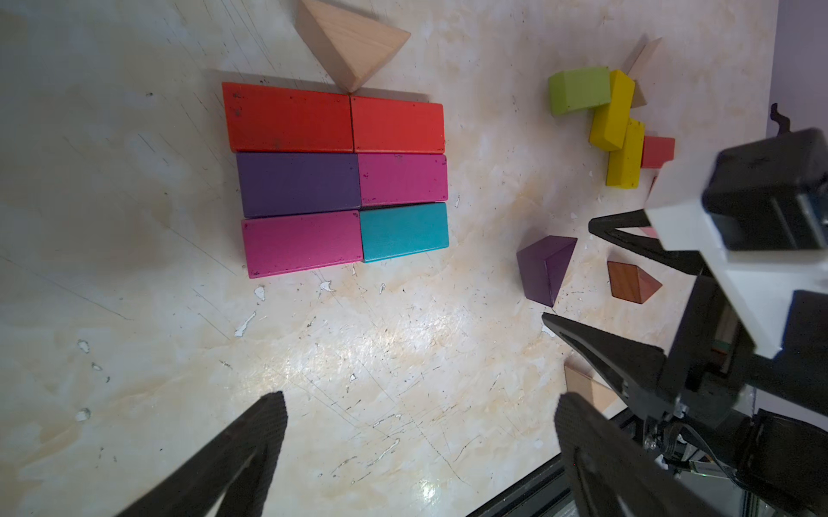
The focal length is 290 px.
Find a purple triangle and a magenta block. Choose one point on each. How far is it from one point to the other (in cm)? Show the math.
Purple triangle: pixel (544, 257), depth ≈ 22.8 cm
Magenta block: pixel (294, 243), depth ≈ 15.5 cm
Difference across the image ≈ 16.6 cm
Depth difference = 22.8 - 15.5 = 7.3 cm
Straight-line distance = sqrt(difference across the image^2 + depth difference^2) = sqrt(16.6^2 + 7.3^2) = 18.1 cm
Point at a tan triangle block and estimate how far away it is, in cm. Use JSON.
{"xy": [352, 44], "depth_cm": 14.4}
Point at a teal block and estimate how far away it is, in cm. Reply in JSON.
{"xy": [401, 230], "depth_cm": 18.3}
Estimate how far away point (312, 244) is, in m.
0.159
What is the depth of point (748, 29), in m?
0.403
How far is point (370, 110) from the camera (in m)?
0.167
